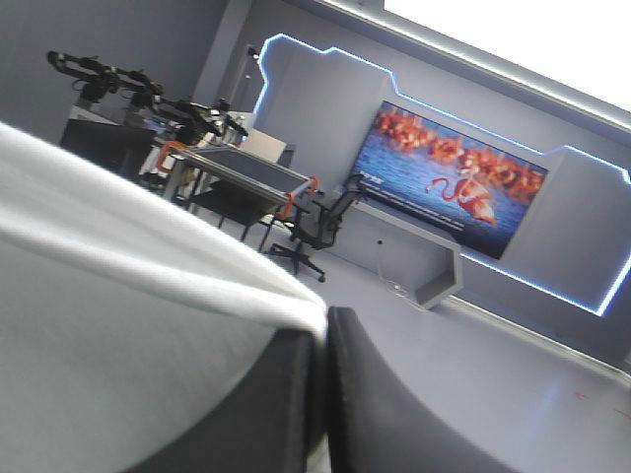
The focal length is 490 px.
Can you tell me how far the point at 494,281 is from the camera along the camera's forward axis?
3863mm

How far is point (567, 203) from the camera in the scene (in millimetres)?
3757

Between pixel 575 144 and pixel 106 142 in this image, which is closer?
pixel 106 142

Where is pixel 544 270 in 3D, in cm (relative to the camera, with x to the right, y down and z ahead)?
(178.1, 44.0, 379.6)

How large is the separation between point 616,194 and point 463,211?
1110mm

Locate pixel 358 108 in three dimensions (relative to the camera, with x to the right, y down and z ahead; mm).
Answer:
(364, -866, 4023)

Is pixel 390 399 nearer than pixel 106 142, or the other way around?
pixel 390 399

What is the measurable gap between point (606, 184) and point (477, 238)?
101.9cm

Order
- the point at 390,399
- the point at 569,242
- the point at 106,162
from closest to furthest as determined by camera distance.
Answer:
the point at 390,399
the point at 106,162
the point at 569,242

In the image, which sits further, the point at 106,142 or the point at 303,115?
the point at 303,115

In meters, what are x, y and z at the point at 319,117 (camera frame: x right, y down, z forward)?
(0.047, -0.804, 4.076)

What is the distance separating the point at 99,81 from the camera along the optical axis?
237.5cm

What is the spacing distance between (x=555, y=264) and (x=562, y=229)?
0.278 meters

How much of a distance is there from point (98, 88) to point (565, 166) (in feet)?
10.789

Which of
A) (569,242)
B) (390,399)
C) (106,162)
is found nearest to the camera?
(390,399)

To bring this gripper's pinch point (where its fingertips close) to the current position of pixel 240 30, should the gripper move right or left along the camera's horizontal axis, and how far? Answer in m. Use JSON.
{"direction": "left", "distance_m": 0.643}

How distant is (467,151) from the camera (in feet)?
12.650

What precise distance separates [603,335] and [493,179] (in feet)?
4.723

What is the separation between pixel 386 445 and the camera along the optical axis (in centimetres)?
6.5

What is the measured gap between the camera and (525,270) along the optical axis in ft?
12.546

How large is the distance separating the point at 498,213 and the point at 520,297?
26.67 inches

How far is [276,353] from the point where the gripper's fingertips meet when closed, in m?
0.030

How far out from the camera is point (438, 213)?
390.1 centimetres

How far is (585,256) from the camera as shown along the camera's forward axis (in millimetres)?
3739

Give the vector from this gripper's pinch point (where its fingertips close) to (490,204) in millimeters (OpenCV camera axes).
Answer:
(1379, -104, 3709)

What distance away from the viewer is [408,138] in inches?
154.68

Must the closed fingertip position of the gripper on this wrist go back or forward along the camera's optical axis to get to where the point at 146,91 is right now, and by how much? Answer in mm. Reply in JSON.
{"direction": "forward", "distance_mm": 2445}
